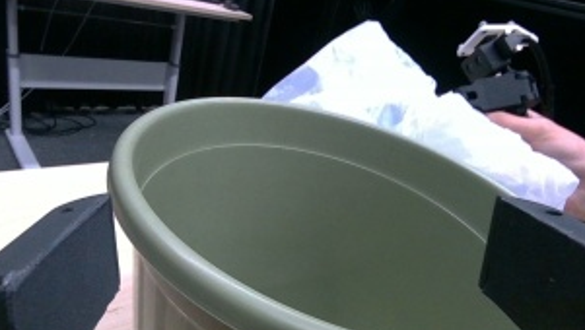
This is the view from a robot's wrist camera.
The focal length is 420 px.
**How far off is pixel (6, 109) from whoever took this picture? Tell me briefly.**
Pixel (6, 109) sits 76in from the camera.

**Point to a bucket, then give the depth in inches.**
(317, 243), 10in

